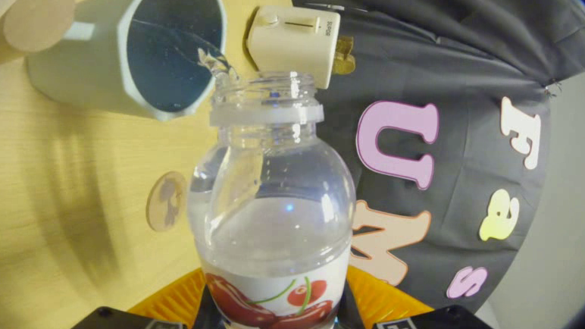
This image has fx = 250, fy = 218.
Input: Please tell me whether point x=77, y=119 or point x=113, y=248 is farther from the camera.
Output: point x=113, y=248
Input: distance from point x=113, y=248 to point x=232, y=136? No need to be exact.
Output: roughly 24 centimeters
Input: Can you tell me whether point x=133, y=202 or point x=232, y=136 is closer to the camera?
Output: point x=232, y=136
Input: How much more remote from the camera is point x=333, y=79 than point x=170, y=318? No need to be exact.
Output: roughly 76 centimeters
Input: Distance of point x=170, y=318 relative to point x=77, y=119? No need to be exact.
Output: roughly 18 centimeters
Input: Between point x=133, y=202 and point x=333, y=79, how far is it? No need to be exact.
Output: roughly 79 centimeters
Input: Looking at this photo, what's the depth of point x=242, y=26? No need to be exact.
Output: roughly 39 centimeters
